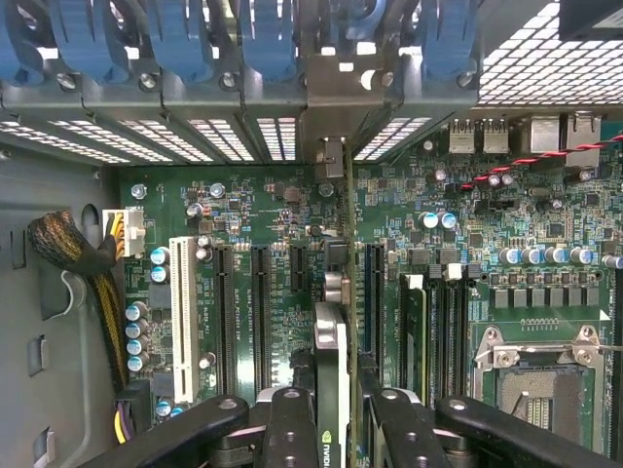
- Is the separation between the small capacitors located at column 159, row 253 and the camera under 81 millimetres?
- no
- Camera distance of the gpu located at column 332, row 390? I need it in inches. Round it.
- 5 inches
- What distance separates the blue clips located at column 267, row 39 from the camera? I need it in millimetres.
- 85 millimetres
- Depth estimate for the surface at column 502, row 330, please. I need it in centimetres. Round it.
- 22 centimetres
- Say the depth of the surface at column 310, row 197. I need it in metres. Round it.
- 0.21 metres
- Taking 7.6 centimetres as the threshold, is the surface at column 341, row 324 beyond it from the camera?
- yes
